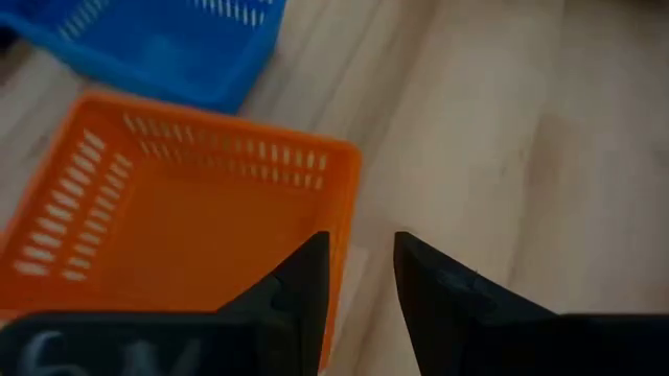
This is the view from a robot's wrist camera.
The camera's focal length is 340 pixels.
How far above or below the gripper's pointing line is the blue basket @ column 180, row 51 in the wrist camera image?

Moving 6.8cm up aligns it.

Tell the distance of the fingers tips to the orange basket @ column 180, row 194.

15.7cm, roughly.

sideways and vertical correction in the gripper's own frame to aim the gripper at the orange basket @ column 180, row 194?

It's 11.2cm left and 2.2cm down in the gripper's frame.

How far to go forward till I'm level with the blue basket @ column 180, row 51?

17.9cm in the pointing direction.

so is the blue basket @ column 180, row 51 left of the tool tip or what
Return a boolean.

True

